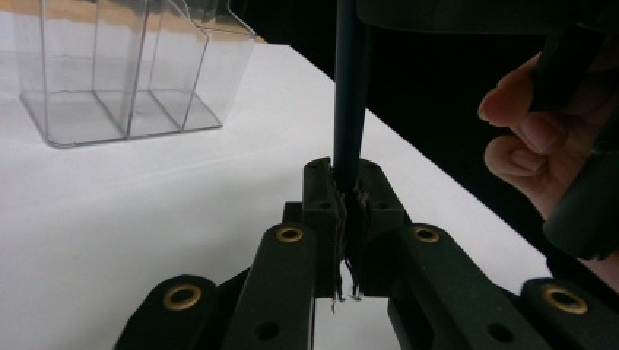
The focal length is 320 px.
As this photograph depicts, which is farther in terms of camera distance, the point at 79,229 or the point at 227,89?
the point at 227,89

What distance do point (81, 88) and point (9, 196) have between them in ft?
0.215

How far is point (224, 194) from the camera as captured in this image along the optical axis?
0.223 m

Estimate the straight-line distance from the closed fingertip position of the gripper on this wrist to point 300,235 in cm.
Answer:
4.3

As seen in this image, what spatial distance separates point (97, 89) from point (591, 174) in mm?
241

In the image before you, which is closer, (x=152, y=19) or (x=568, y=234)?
(x=568, y=234)

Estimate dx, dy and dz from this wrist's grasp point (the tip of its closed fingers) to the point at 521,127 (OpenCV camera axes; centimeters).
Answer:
(7.6, -2.7, 1.3)

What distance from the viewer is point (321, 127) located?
0.366 m

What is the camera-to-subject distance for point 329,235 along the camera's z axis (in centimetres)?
8.0

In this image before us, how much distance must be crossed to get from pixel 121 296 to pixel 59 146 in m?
0.108

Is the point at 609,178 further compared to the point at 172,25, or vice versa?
the point at 172,25

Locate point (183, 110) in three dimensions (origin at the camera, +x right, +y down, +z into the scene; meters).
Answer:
(-0.094, -0.049, 0.235)

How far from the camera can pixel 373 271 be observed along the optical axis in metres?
0.082

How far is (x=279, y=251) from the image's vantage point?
0.067 meters

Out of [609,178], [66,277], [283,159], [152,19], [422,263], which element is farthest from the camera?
[283,159]

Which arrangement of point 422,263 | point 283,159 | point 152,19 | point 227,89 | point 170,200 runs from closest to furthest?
point 422,263 < point 152,19 < point 170,200 < point 227,89 < point 283,159

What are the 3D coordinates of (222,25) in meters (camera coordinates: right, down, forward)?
(-0.065, -0.113, 0.237)

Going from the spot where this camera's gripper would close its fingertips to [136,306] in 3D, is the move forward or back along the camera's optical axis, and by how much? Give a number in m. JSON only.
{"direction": "forward", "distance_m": 0.033}

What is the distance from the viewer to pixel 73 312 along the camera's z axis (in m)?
0.135

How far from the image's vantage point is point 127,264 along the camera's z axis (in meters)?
0.159

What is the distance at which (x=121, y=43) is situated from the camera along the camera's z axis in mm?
171

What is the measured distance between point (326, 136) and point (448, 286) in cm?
30.6

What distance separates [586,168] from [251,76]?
0.336 meters

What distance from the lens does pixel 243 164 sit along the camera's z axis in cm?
25.7

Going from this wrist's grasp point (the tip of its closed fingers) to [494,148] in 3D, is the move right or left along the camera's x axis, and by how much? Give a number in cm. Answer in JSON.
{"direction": "right", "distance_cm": 7.8}

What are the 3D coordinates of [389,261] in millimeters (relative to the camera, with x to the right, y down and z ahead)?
(20, 22, 81)

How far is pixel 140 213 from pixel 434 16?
179 mm
